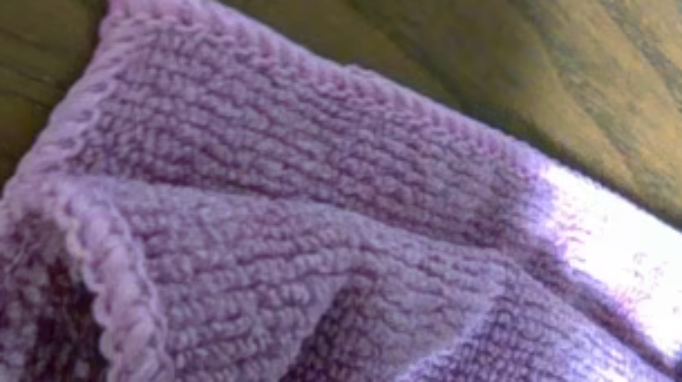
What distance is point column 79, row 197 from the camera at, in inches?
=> 2.6 inches
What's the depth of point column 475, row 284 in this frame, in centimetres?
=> 10.0 centimetres
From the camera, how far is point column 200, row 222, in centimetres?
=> 7.2 centimetres
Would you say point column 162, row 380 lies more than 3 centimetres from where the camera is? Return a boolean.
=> true
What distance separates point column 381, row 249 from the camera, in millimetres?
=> 89 millimetres
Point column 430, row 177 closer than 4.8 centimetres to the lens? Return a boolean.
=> false
